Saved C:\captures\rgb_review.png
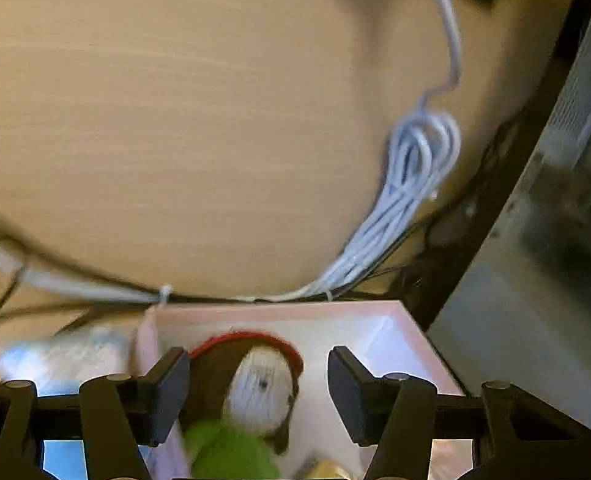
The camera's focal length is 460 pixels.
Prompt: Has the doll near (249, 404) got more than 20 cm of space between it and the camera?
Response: yes

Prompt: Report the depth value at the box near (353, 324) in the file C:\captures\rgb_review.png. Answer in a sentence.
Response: The distance from the camera to the box near (353, 324) in the file C:\captures\rgb_review.png is 34.8 cm.

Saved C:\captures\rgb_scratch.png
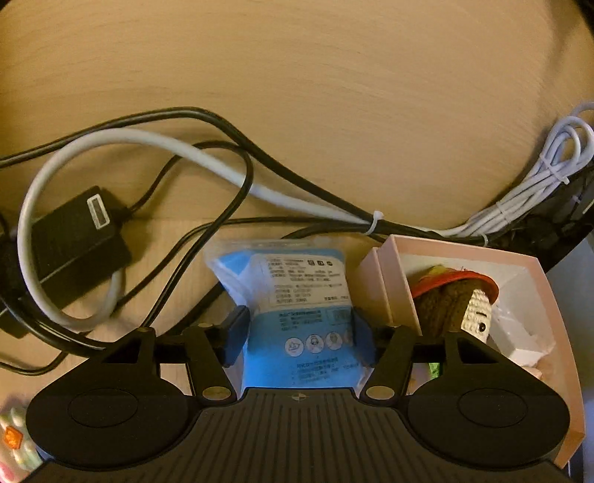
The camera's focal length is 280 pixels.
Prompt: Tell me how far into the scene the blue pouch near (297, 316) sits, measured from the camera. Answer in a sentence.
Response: The distance between the camera and the blue pouch near (297, 316) comes out to 12.9 cm.

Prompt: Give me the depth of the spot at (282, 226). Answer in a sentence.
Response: The spot at (282, 226) has a depth from the camera of 21.1 cm.

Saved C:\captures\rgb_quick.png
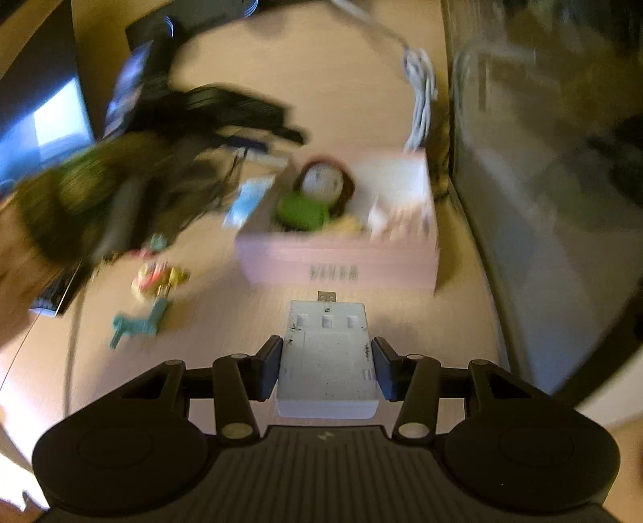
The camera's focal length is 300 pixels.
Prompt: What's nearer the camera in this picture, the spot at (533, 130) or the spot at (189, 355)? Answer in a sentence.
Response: In the comparison between the spot at (533, 130) and the spot at (189, 355), the closer to the camera is the spot at (533, 130).

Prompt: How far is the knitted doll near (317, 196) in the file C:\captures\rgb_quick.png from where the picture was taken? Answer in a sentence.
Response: The camera is separated from the knitted doll near (317, 196) in the file C:\captures\rgb_quick.png by 38.2 cm.

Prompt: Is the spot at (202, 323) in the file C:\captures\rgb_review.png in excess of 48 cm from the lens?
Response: no

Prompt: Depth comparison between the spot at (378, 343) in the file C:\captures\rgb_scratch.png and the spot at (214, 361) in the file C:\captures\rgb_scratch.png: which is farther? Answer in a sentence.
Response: As for the spot at (378, 343) in the file C:\captures\rgb_scratch.png and the spot at (214, 361) in the file C:\captures\rgb_scratch.png, the farther away is the spot at (378, 343) in the file C:\captures\rgb_scratch.png.

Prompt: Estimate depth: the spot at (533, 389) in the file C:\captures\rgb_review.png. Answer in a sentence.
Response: The image puts the spot at (533, 389) in the file C:\captures\rgb_review.png at a depth of 29.6 cm.

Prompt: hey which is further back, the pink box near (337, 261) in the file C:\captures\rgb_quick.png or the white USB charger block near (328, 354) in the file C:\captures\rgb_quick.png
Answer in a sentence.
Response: For the pink box near (337, 261) in the file C:\captures\rgb_quick.png versus the white USB charger block near (328, 354) in the file C:\captures\rgb_quick.png, the deeper object is the pink box.

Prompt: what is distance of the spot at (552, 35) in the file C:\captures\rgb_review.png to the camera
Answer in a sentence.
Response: Along the camera's viewing axis, the spot at (552, 35) in the file C:\captures\rgb_review.png is 36.4 cm out.

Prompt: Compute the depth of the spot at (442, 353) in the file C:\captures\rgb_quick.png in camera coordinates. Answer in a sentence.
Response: The spot at (442, 353) in the file C:\captures\rgb_quick.png sits 24.6 cm from the camera.

